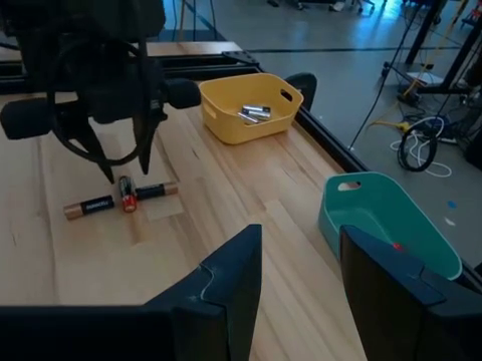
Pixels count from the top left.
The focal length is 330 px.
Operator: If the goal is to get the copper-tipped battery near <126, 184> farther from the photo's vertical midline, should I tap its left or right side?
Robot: Right
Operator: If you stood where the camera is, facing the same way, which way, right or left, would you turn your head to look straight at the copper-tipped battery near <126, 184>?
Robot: Left
